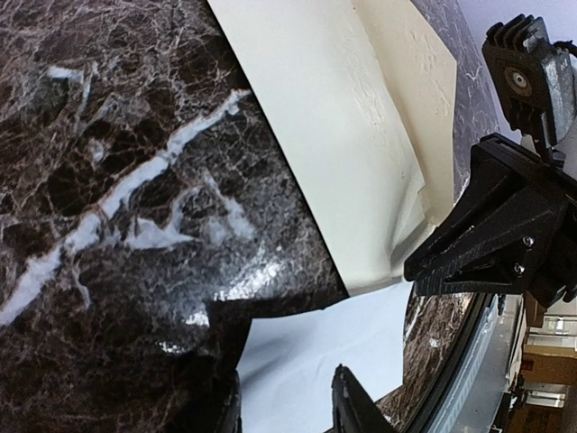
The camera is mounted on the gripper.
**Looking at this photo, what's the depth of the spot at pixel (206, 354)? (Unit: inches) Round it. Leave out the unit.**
4

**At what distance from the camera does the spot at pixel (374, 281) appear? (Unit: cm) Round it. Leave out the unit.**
15

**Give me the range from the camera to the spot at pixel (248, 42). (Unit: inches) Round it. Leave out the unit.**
4

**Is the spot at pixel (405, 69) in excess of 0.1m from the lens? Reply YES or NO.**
YES

